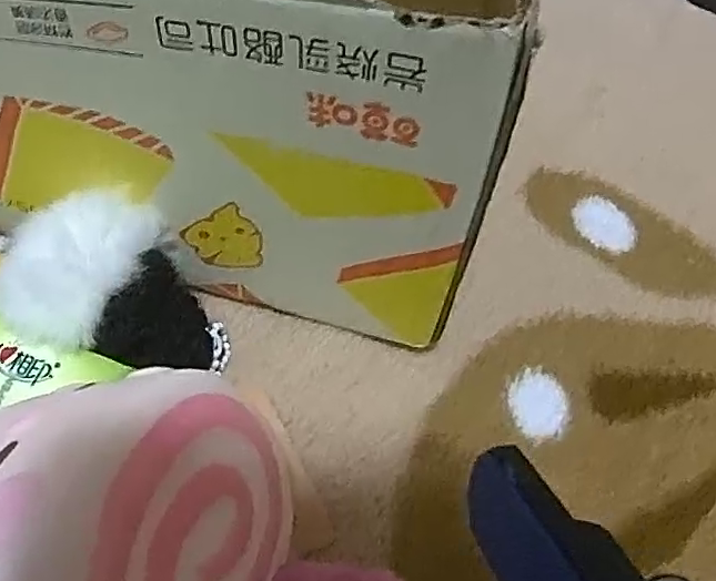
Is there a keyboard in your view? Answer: No, there isn't.
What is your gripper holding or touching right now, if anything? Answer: Nothing that can be seen.
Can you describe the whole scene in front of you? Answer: A printed cardboard box with Chinese lettering, upside down in this view, sits on a beige, soft-looking surface with brown and white patches. At the lower left are a pink item with a swirl pattern, a fluffy white and black item, and a bright green package. A dark blue, finger-like part reaches in from the lower right.
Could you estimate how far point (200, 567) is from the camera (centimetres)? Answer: 10.2 cm.
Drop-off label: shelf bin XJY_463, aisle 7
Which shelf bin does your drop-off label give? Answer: XJY_463
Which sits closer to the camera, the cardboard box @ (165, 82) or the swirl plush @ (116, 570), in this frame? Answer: The swirl plush.
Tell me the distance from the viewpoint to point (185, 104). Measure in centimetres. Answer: 14.8 cm.
